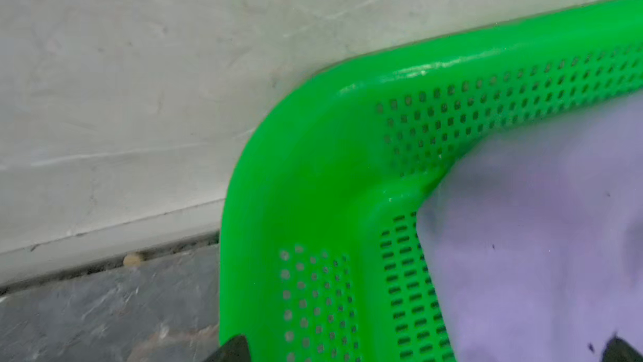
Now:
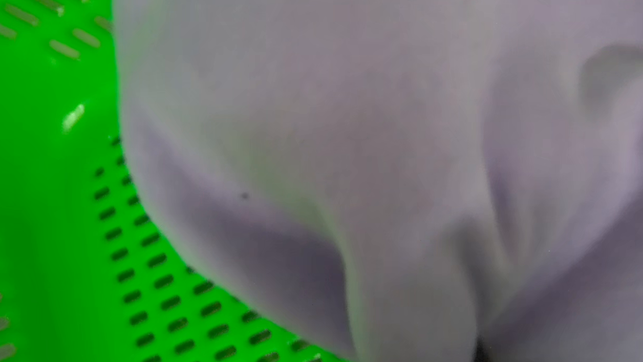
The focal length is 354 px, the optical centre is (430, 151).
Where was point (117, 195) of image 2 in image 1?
[394, 246]
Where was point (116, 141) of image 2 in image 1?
[397, 218]
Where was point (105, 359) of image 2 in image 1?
[377, 331]
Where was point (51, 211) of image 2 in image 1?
[365, 246]
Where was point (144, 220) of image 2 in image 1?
[403, 261]
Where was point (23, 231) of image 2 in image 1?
[356, 254]
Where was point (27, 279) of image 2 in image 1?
[356, 278]
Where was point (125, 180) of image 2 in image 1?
[397, 239]
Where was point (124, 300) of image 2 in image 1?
[389, 301]
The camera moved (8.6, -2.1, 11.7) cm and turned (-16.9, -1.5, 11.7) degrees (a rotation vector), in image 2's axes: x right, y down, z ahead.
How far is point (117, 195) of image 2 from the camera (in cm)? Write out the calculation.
Match in image 1: (394, 246)
Lens distortion: small
With the camera's turn undone = (394, 246) rotated by (16.9, 1.5, -11.7) degrees = (413, 144)
Parallax in x = 413 - 117 = 296 px
Pixels from centre = 413 - 430 = -17 px
Depth = (focal length · move right - pixels from centre · move ahead) / parallax = (354 · 8.6 - (-17) · 11.7) / 296 = (3044.4 - (-198.9)) / 296 = 3243.3 / 296 = 11.0 cm
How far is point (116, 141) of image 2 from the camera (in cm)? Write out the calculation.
Match in image 1: (397, 218)
Lens distortion: small
With the camera's turn undone = (397, 218) rotated by (16.9, 1.5, -11.7) degrees = (410, 118)
Parallax in x = 410 - 116 = 294 px
Pixels from centre = 410 - 430 = -20 px
Depth = (focal length · move right - pixels from centre · move ahead) / parallax = (354 · 8.6 - (-20) · 11.7) / 294 = (3044.4 - (-234)) / 294 = 3278.4 / 294 = 11.2 cm
